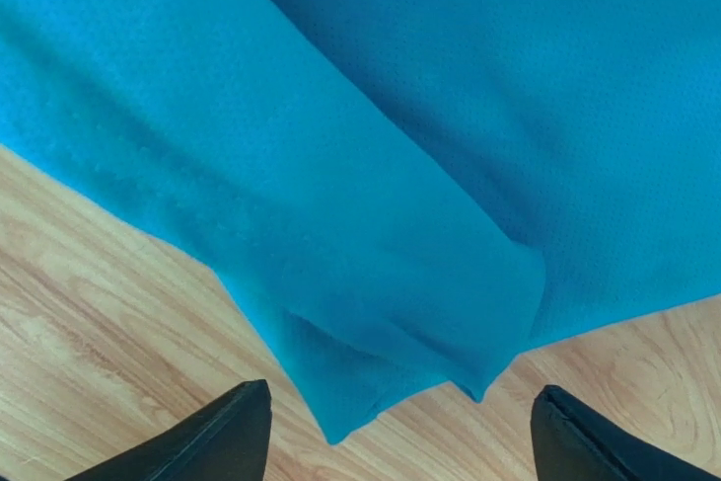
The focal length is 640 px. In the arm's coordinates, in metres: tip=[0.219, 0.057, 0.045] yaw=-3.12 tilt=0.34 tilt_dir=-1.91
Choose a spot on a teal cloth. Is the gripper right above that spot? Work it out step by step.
Teal cloth: at (471, 160)
Spot straight below the gripper: (387, 342)
Error right in the picture ≈ 0.023 m
Error up in the picture ≈ 0.045 m
Picture right, in the arm's axes = (cos(yaw), sin(yaw)) = (cos(-3.12), sin(-3.12)) = (-1.000, -0.022)
Picture up, in the arm's axes = (-sin(yaw), cos(yaw)) = (0.022, -1.000)
Move = error right * picture right + error up * picture up = 0.023 * (-1.000, -0.022) + 0.045 * (0.022, -1.000) = (-0.022, -0.046) m
Goal = tip + move = (0.219, 0.057) + (-0.022, -0.046) = (0.197, 0.011) m
Length of the move = sqrt((-0.022)^2 + (-0.046)^2) = 0.051 m
Lined up (within 0.02 m)? 0.051 >= 0.02, so no
